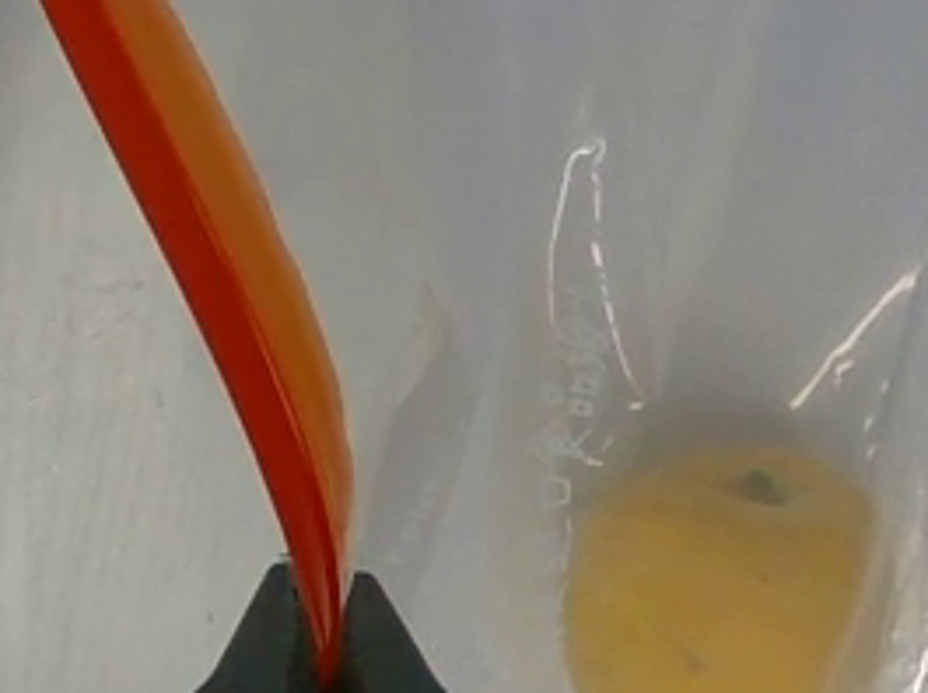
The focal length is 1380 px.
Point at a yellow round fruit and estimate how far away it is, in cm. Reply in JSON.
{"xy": [719, 565], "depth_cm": 25.1}
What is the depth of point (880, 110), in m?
0.27
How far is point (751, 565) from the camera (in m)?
0.25
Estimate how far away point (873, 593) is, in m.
0.29
